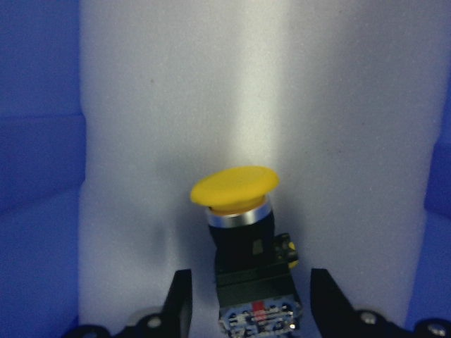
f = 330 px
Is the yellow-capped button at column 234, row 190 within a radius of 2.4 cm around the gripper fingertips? no
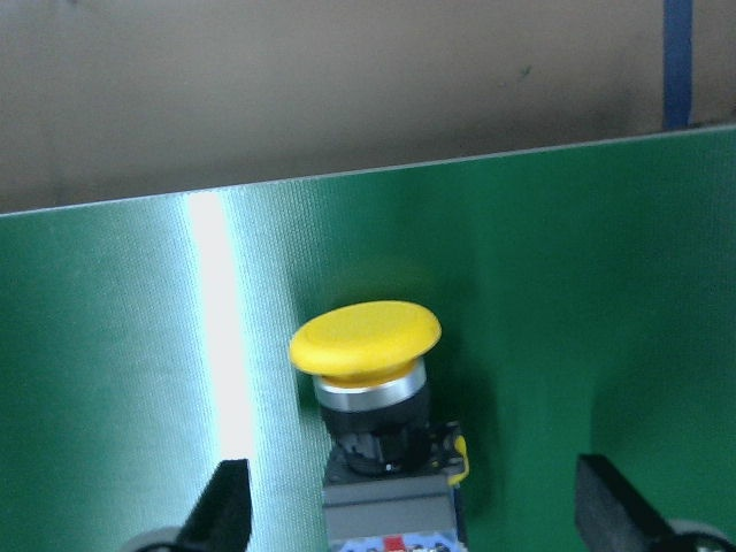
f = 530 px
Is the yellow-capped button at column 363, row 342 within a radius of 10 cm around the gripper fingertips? yes
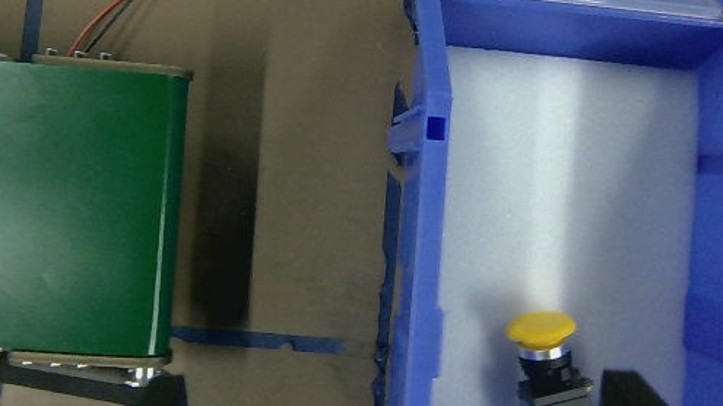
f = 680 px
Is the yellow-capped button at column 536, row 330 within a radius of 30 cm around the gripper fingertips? yes
